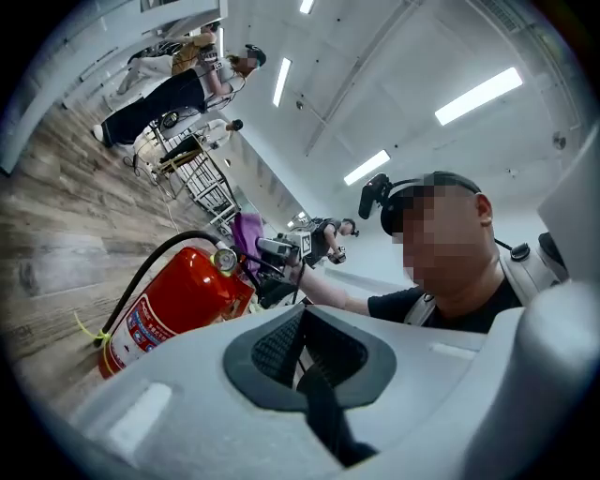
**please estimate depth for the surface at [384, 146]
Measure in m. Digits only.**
2.25

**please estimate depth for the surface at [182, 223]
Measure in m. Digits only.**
1.28

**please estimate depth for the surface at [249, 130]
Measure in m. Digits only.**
3.60

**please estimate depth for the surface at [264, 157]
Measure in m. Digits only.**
3.67

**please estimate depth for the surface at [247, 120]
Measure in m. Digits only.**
3.62

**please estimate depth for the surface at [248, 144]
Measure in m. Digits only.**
3.58

